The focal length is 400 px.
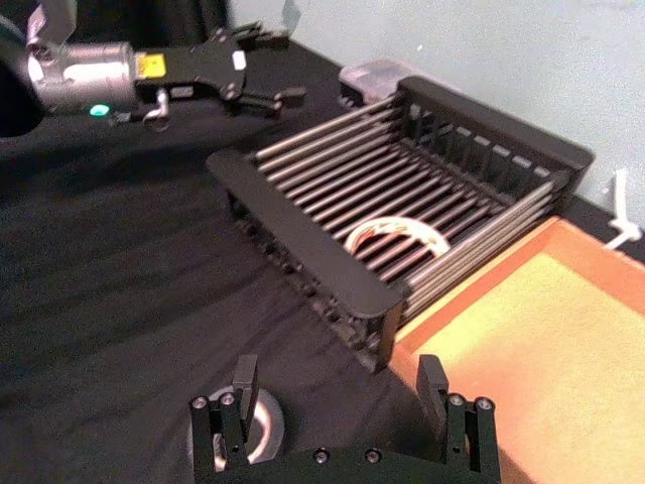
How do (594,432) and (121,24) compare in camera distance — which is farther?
(121,24)

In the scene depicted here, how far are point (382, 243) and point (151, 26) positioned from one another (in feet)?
3.13

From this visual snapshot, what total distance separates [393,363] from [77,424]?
0.746 feet

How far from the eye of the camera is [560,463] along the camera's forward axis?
246 mm

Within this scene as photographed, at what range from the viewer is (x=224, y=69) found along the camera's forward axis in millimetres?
367

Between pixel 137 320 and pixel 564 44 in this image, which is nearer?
pixel 137 320

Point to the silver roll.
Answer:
(257,421)

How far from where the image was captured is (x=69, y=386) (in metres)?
0.29

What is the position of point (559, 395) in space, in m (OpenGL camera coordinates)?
(0.164, -0.104, -0.275)

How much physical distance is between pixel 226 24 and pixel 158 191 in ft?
2.45

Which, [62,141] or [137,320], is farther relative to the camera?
[62,141]

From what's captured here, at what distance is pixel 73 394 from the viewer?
0.29 meters

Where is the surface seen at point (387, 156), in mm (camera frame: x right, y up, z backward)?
(73, 107, -466)

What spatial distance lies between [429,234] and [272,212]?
152 mm

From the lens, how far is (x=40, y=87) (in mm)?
334

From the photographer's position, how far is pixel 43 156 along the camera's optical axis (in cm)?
52.2

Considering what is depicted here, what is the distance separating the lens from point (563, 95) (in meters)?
0.41

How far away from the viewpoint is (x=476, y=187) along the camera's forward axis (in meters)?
0.42
